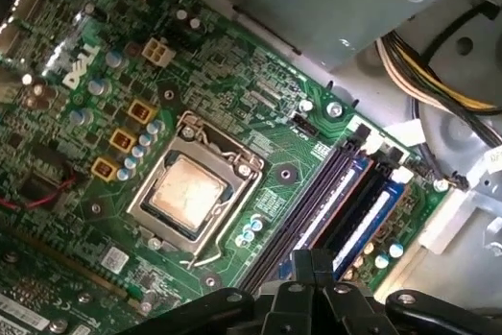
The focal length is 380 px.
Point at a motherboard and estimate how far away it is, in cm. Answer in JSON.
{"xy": [157, 158], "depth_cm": 20.1}
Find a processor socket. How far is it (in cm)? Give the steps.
Location: (196, 189)
Edge pixels: (160, 237), (228, 137)
Apparent span = √((228 − 160)² + (237 − 137)²) = 121 px
Physical span ≈ 6.6 cm
Depth = focal length × physical span ÷ apparent span = 380 × 6.6 ÷ 121 = 20.7 cm
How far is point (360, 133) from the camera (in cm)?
18.6
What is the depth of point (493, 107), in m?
0.197
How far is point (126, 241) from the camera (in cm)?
21.1
